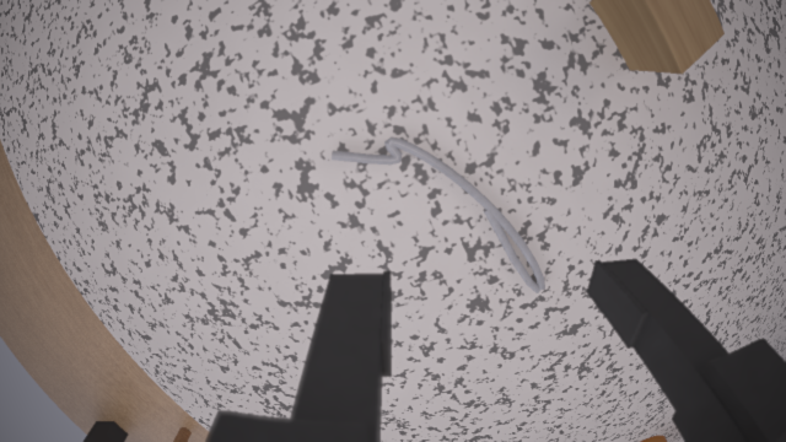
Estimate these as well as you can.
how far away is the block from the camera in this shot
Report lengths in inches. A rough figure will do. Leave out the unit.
3
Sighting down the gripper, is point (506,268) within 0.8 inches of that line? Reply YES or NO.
NO
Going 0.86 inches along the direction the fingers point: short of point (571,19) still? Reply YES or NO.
YES
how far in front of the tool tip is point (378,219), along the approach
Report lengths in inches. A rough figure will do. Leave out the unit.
2
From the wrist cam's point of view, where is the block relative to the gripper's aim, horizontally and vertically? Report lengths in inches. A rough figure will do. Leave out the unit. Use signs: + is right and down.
+2, -3
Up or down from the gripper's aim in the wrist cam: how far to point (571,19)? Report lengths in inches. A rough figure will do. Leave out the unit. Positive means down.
-3
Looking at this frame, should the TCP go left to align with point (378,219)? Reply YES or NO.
YES
